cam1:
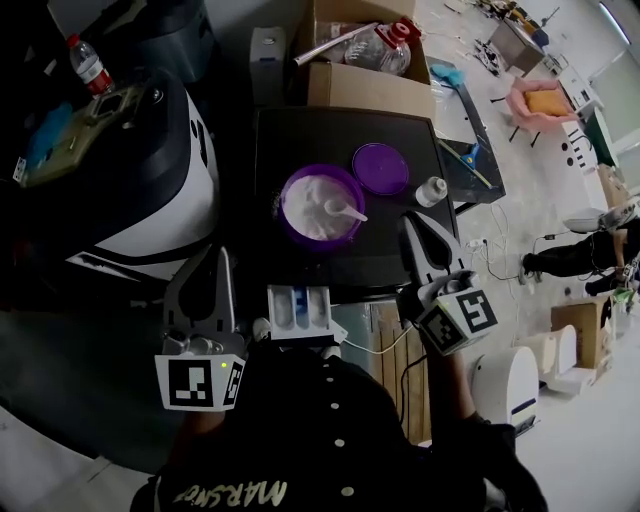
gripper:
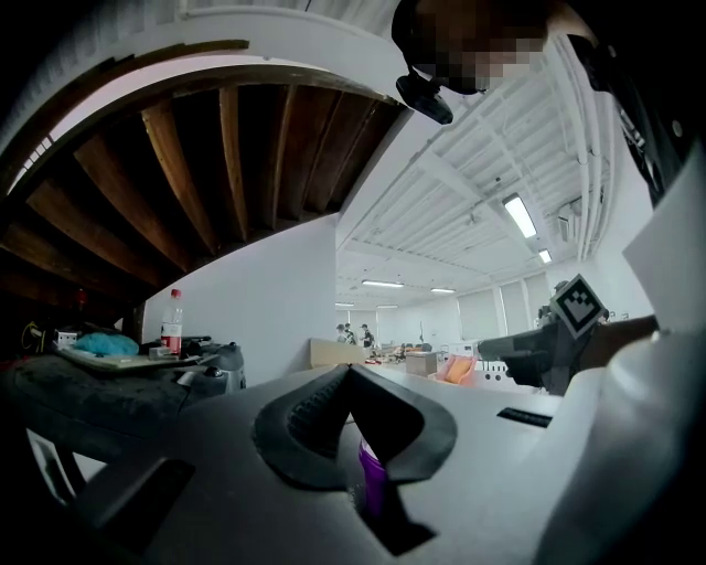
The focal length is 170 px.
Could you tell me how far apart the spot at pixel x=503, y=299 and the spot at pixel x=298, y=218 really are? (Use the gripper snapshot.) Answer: 6.1 metres.
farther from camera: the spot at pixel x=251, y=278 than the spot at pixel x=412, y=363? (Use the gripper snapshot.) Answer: No.
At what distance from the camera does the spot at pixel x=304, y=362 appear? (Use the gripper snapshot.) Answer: 1.4 metres.
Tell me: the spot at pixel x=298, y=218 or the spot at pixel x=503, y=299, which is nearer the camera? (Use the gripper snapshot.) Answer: The spot at pixel x=298, y=218.
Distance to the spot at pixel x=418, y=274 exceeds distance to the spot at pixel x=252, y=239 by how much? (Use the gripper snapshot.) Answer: 2.8 metres.
